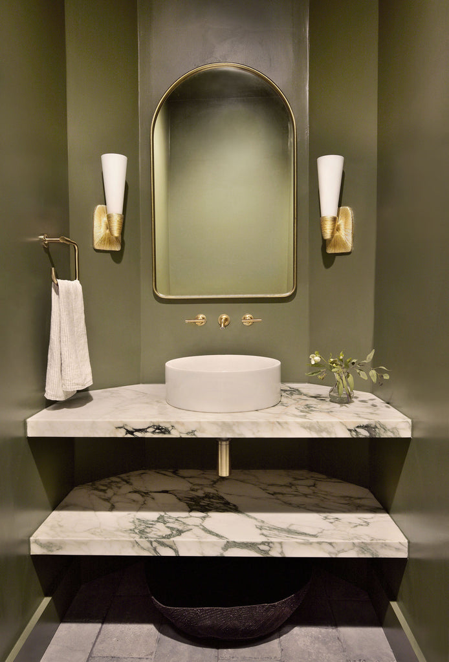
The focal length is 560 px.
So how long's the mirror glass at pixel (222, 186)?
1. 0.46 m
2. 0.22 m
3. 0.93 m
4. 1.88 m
3. 0.93 m
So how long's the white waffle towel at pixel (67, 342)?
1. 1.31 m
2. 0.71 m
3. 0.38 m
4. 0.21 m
3. 0.38 m
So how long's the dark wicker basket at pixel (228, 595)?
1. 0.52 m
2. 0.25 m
1. 0.52 m
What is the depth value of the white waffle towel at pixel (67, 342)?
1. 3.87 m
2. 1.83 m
2. 1.83 m
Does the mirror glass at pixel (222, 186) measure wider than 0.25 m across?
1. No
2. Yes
2. Yes
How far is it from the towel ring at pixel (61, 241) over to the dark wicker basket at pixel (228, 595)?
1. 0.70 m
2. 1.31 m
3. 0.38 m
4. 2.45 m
2. 1.31 m
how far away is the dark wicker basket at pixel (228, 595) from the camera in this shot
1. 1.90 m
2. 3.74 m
1. 1.90 m
